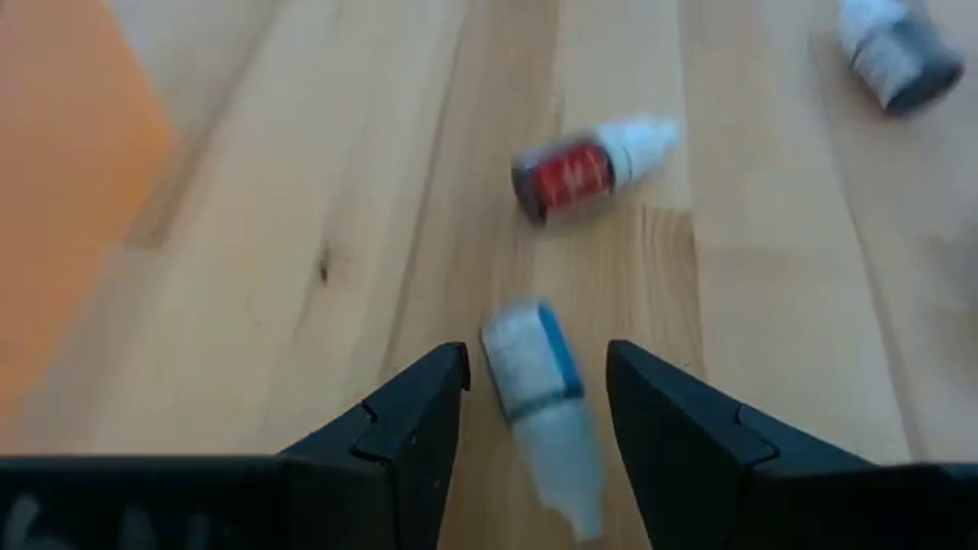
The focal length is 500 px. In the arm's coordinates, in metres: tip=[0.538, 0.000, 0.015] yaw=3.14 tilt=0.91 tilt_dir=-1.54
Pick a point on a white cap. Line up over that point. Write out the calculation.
White cap: at (636, 139)
Spot straight below the gripper: (537, 365)
Gap right in the image ≈ 0.030 m
Gap up in the image ≈ 0.062 m
Image right, in the arm's axes = (cos(yaw), sin(yaw)) = (cos(3.14), sin(3.14)) = (-1.000, 0.002)
Image up, in the arm's axes = (-sin(yaw), cos(yaw)) = (-0.002, -1.000)
Move = gap right × image right + gap up × image up = 0.030 × (-1.000, 0.002) + 0.062 × (-0.002, -1.000) = (-0.030, -0.062) m
Target = tip + move = (0.538, 0.000) + (-0.030, -0.062) = (0.508, -0.062) m
Distance to move = √((-0.030)² + (-0.062)²) = 0.069 m
Lined up before the move (within 0.02 m)? 0.069 ≥ 0.02, so no
